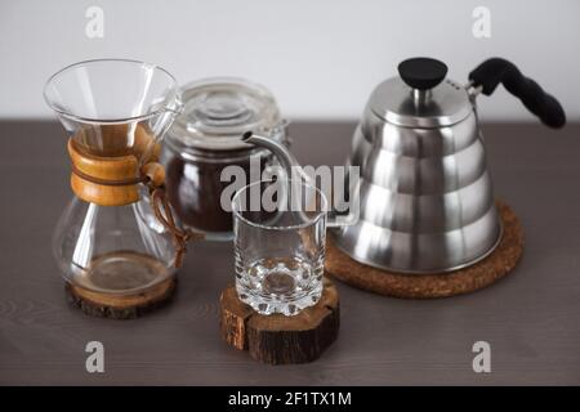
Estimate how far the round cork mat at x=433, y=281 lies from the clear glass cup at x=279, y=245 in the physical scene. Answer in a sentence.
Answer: It comes to 0.15 meters.
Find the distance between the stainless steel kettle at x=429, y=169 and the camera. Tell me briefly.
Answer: About 1.47 meters.
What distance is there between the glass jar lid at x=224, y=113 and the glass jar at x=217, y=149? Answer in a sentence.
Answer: I'd say 0.04 meters.
